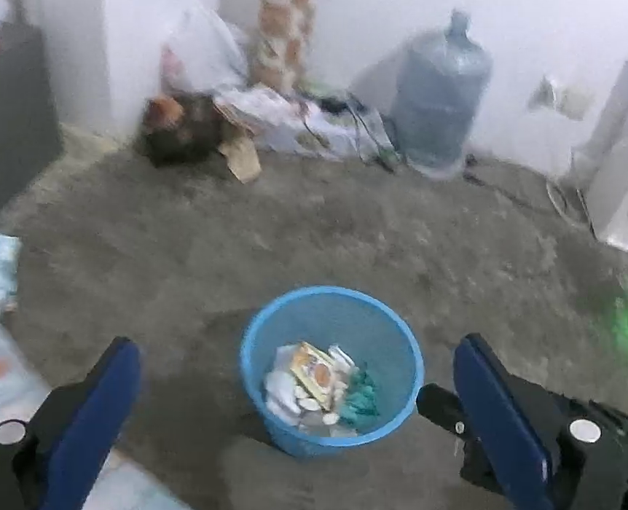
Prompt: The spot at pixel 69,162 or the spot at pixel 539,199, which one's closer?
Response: The spot at pixel 69,162

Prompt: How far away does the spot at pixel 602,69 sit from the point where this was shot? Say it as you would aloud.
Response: One hundred eleven centimetres

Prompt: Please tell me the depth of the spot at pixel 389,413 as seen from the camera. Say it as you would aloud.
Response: Sixty centimetres

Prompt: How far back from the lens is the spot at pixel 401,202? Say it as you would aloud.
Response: One hundred twenty centimetres

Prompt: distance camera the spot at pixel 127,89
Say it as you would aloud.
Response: One hundred sixteen centimetres

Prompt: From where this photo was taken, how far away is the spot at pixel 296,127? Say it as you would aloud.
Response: One hundred twenty-two centimetres

